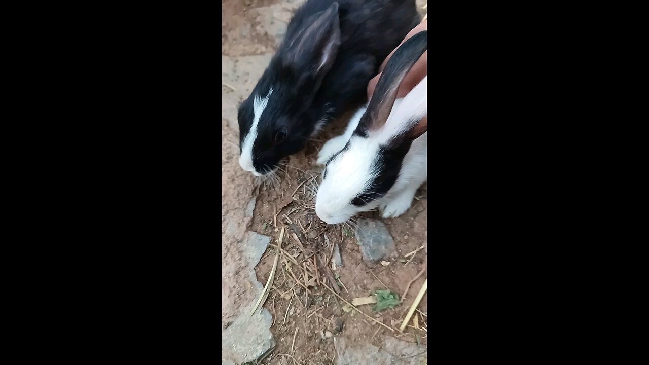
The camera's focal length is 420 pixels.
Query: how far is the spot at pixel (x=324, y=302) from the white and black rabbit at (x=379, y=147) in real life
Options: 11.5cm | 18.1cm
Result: 11.5cm
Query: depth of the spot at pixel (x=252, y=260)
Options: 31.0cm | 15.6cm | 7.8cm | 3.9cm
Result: 31.0cm
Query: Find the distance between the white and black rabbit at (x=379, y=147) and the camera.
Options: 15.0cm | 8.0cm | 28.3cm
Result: 28.3cm
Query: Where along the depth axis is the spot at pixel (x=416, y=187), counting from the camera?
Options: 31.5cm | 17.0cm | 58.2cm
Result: 31.5cm
